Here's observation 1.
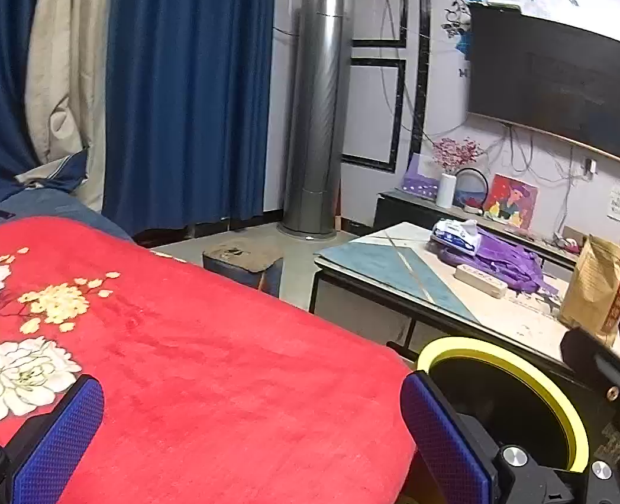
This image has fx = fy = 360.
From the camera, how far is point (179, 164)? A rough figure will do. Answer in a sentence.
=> Point (179, 164) appears at a camera distance of 192 cm.
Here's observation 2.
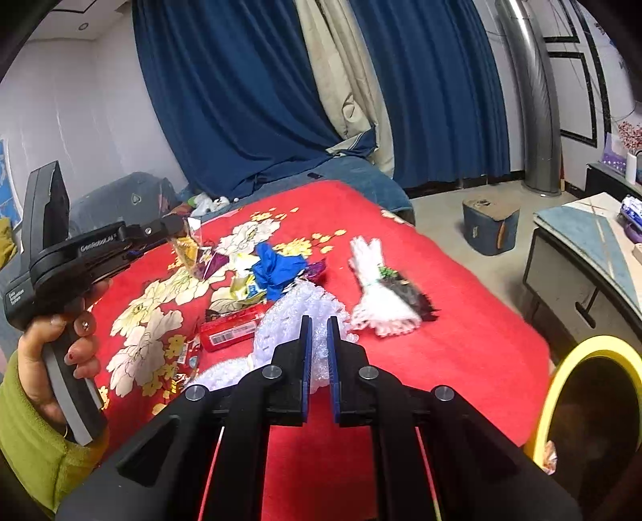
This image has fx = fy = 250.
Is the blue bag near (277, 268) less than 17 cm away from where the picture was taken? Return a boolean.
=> False
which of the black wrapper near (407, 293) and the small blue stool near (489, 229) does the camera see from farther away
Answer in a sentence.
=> Between the black wrapper near (407, 293) and the small blue stool near (489, 229), the more distant from the lens is the small blue stool.
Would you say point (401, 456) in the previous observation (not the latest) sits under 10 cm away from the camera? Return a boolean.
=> False
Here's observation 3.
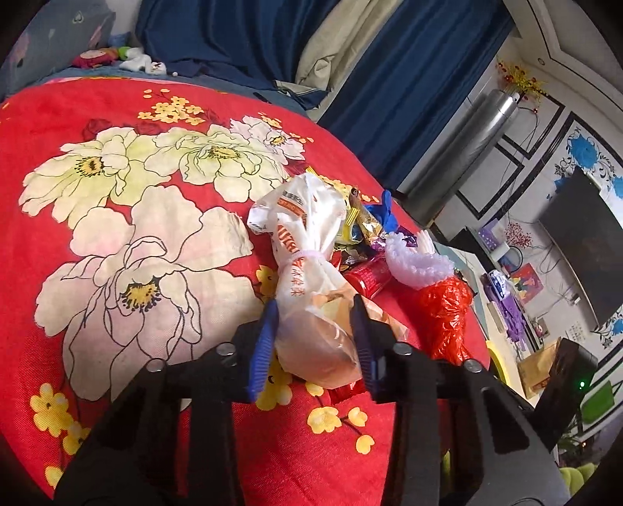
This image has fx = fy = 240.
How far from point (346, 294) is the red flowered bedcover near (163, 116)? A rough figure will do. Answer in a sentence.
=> distance from the red flowered bedcover near (163, 116) to point (346, 294) is roughly 33 cm
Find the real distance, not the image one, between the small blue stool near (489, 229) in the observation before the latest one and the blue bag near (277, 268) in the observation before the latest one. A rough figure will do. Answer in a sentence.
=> As the crow flies, the small blue stool near (489, 229) in the observation before the latest one to the blue bag near (277, 268) in the observation before the latest one is 113 cm.
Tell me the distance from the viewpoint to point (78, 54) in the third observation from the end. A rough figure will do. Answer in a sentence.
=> Measured from the camera, point (78, 54) in the third observation from the end is 123 cm away.
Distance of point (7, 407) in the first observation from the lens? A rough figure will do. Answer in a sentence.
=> Point (7, 407) in the first observation is at a depth of 17 cm.
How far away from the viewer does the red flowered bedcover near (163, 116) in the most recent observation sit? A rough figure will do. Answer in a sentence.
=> From the look of it, the red flowered bedcover near (163, 116) in the most recent observation is 25 cm from the camera.
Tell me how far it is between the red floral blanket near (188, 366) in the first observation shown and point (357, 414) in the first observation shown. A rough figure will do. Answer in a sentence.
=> In the real scene, the red floral blanket near (188, 366) in the first observation shown and point (357, 414) in the first observation shown are separated by 14 cm, point to point.
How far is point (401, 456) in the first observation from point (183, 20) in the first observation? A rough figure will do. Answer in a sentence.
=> The real-world distance between point (401, 456) in the first observation and point (183, 20) in the first observation is approximately 212 cm.
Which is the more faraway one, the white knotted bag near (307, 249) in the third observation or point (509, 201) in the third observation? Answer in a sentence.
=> Seen from the camera, of the white knotted bag near (307, 249) in the third observation and point (509, 201) in the third observation the further one is point (509, 201) in the third observation.
